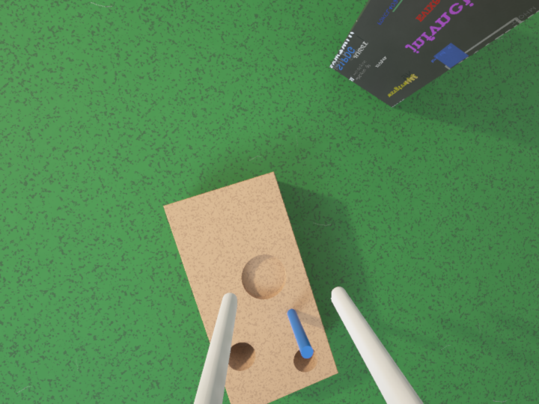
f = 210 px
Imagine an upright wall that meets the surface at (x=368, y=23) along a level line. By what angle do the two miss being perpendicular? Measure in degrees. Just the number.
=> 90
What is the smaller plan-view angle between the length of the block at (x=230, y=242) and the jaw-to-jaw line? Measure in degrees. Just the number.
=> 74
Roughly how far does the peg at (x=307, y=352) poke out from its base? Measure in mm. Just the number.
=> 42
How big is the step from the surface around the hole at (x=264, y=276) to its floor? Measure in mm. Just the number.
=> 5
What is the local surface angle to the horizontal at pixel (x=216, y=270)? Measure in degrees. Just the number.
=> 0
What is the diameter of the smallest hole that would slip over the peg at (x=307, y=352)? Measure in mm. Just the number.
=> 7
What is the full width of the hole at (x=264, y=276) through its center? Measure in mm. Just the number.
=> 35
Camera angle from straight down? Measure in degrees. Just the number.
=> 6
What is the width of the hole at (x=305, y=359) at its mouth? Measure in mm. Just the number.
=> 20
